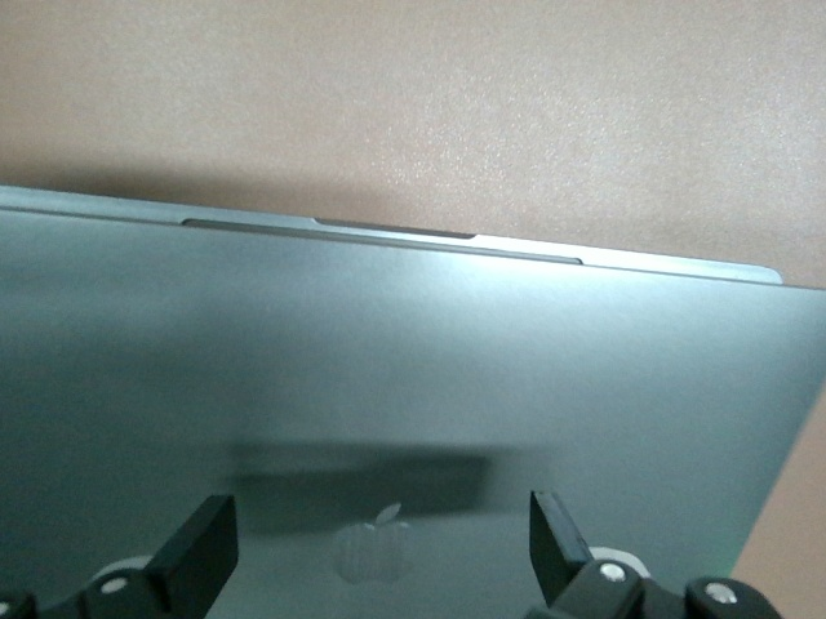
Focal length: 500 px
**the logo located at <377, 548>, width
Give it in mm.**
32

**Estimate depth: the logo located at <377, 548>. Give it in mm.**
185

